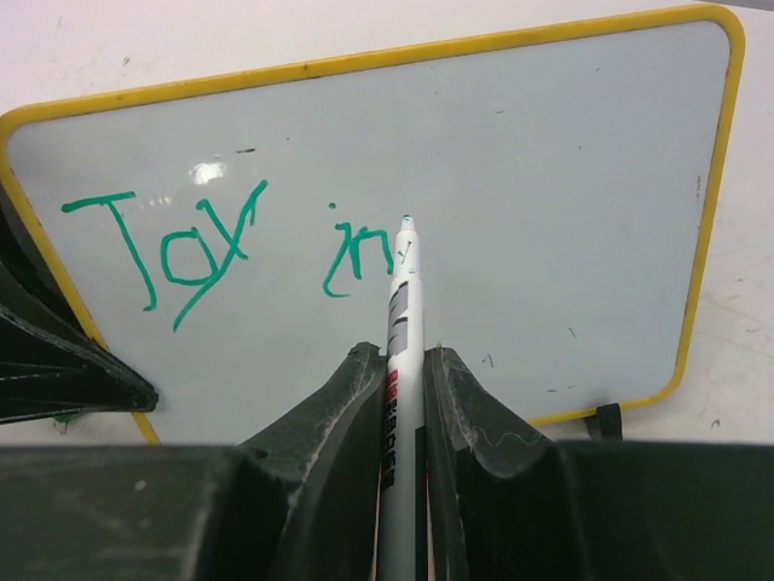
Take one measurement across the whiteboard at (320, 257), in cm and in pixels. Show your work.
Real span ≈ 29.4 cm
Edge pixels: (67, 295), (714, 199)
Span in pixels = √((714 − 67)² + (295 − 199)²) = 654 px
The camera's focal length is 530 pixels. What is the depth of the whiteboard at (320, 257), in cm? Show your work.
Distance from the camera = focal length × real span / span in pixels = 530 × 29.4 / 654 = 23.8 cm
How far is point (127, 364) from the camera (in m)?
0.254
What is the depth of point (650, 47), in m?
0.211
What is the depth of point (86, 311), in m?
0.237
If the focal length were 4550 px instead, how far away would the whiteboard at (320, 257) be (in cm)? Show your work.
Distance from the camera = focal length × real span / span in pixels = 4550 × 29.4 / 654 = 204.5 cm
